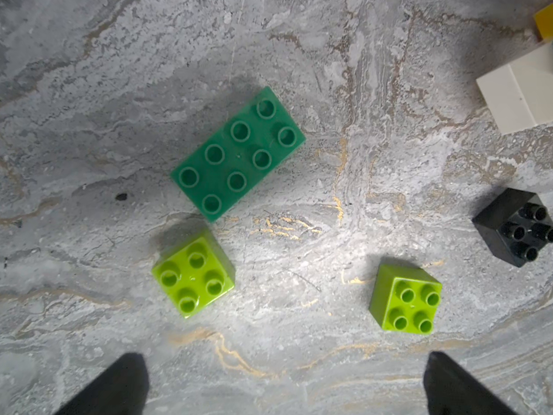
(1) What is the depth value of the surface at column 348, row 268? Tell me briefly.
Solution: That's 184 millimetres.
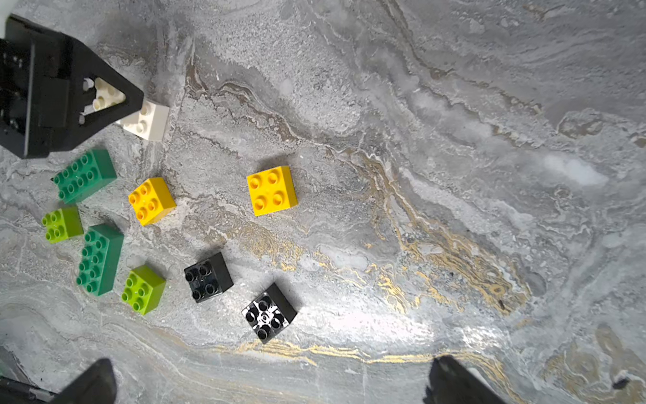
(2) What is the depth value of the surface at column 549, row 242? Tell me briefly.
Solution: That's 232 millimetres.
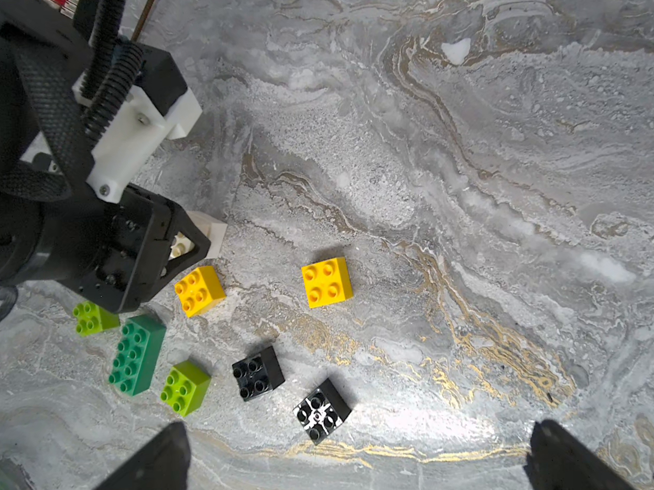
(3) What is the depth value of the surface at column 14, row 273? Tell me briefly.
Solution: That's 202 millimetres.
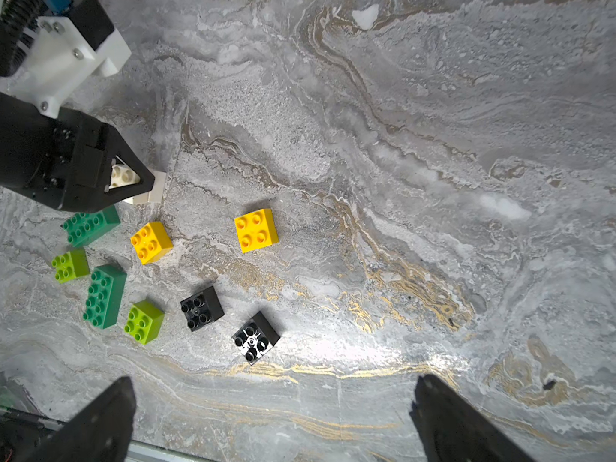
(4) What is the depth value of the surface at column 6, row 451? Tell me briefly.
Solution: That's 376 millimetres.
